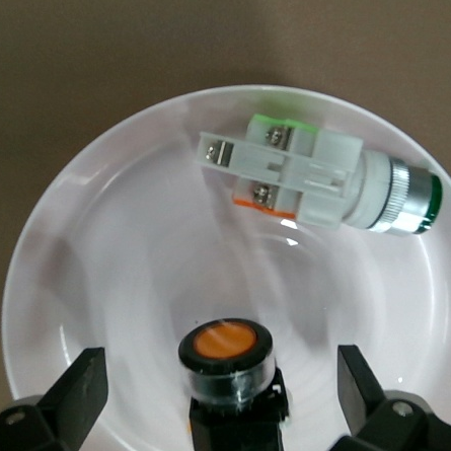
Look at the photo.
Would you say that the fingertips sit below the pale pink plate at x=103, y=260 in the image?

Yes.

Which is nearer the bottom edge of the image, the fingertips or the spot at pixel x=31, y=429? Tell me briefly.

The spot at pixel x=31, y=429 is nearer the bottom of the image than the fingertips.

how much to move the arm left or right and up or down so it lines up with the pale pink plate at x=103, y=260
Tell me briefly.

The offset is 4.6 cm to the left and 4.1 cm up.

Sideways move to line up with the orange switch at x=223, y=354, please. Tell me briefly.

0.2 cm to the right, more or less.

